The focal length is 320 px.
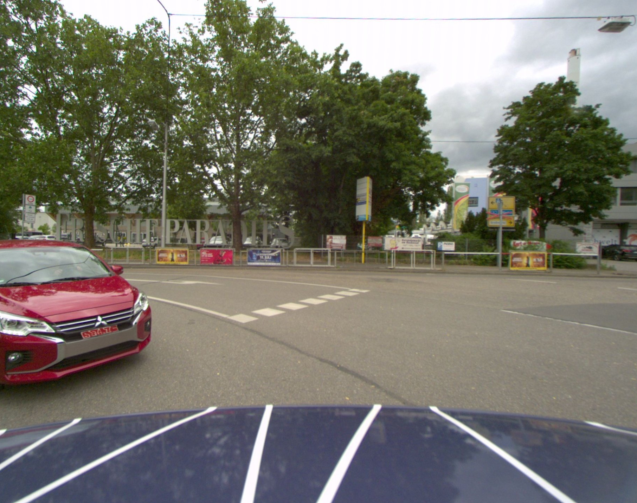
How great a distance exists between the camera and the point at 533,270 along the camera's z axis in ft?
55.8

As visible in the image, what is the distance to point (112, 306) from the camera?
345 cm

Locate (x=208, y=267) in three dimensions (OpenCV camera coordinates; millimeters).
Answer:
(-6245, 910, 17150)

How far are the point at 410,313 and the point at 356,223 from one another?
48.4ft

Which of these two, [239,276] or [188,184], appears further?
[188,184]

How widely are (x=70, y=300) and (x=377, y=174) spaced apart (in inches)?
728

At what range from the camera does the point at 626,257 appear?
37.7 meters

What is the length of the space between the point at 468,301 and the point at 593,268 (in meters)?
17.1

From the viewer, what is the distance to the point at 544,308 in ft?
27.8

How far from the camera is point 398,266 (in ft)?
62.6

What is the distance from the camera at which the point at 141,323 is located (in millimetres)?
3572

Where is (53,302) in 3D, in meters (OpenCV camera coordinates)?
(-2.93, 0.57, 3.14)

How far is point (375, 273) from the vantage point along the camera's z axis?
631 inches

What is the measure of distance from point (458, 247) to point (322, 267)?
29.8 ft

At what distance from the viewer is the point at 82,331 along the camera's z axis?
2906 mm

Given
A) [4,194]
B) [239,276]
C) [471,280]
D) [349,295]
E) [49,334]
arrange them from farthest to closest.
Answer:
[4,194], [471,280], [239,276], [349,295], [49,334]

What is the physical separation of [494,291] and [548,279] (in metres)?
6.60

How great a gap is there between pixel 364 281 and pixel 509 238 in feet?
44.9

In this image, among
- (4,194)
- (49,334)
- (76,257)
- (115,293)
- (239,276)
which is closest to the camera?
(49,334)

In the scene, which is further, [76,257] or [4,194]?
[4,194]

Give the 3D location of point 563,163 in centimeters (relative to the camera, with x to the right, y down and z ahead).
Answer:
(1350, -501, 2040)

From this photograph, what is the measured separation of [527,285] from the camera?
1273cm

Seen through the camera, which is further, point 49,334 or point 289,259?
point 289,259
